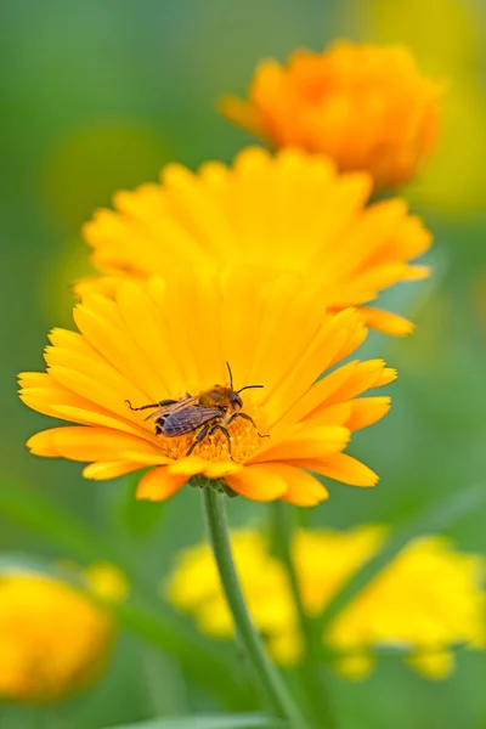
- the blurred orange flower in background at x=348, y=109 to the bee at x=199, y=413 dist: 0.071 m.
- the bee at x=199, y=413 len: 0.018 m.
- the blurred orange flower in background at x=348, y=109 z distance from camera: 0.280 m.
